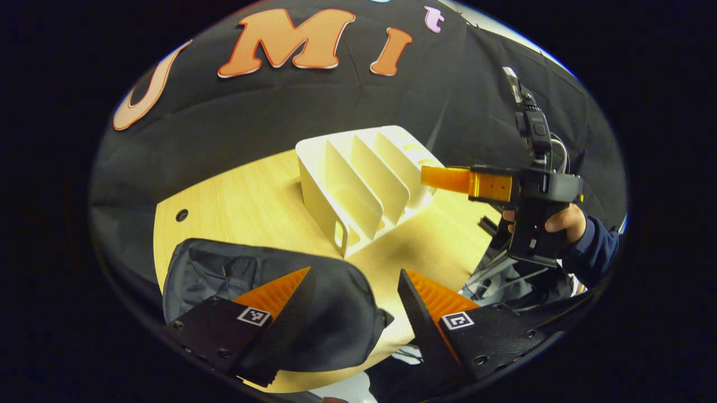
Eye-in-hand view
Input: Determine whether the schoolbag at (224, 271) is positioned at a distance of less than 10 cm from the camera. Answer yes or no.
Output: no
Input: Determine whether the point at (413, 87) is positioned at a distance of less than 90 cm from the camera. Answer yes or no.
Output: yes
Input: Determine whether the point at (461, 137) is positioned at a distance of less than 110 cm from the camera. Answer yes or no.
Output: yes
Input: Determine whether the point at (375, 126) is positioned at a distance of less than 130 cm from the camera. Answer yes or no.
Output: yes
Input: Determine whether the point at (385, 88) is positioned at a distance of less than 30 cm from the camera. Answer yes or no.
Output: no
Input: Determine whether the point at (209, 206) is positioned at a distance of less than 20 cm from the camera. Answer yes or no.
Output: no
